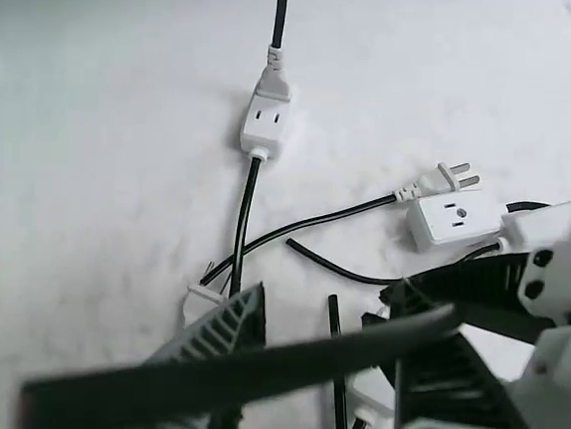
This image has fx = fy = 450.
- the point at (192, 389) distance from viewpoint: 3.0in
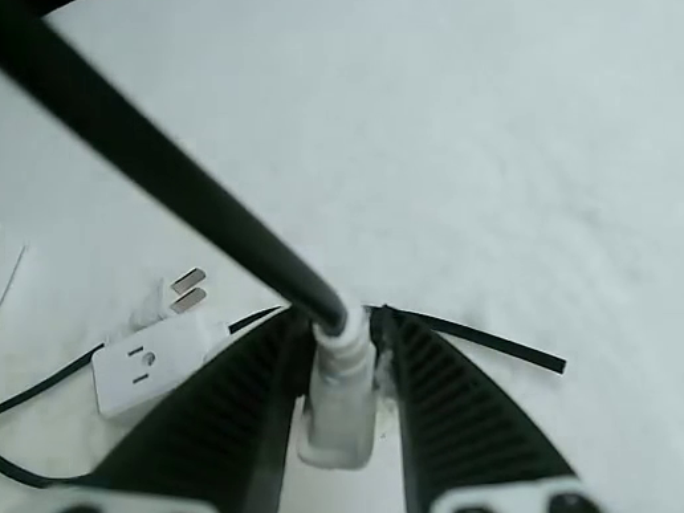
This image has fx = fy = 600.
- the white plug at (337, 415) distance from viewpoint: 4.8in
